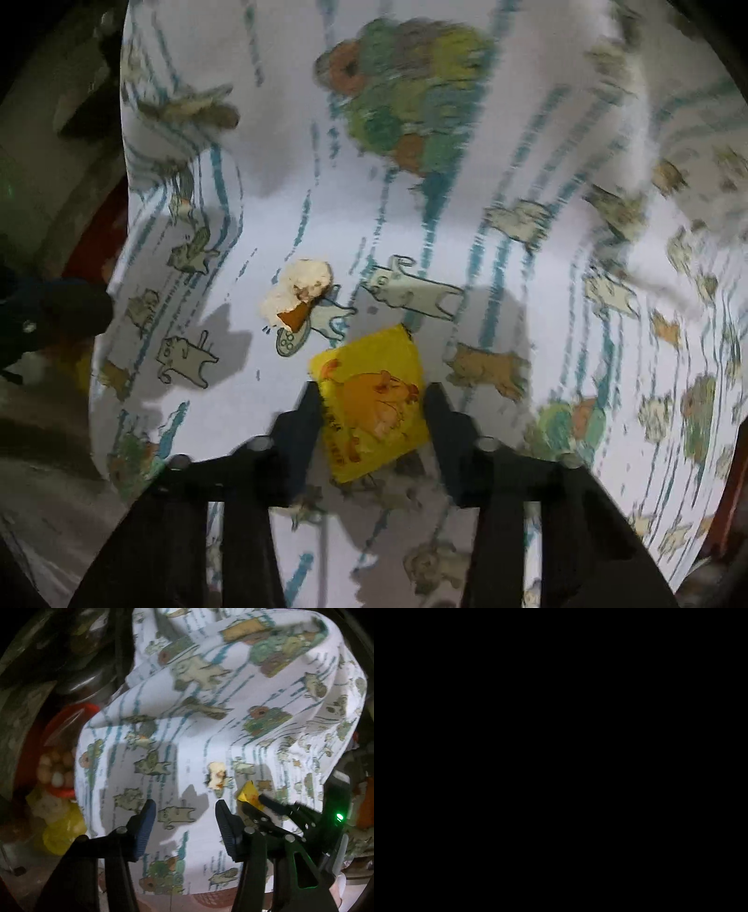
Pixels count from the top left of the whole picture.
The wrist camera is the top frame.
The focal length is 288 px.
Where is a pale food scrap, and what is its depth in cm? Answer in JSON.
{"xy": [299, 292], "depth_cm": 15.4}
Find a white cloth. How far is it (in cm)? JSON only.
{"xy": [491, 281], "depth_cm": 15.0}
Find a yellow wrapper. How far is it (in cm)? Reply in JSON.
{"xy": [372, 404], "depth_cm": 11.7}
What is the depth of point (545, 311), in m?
0.141
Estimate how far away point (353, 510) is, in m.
0.113
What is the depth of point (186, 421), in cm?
13.3
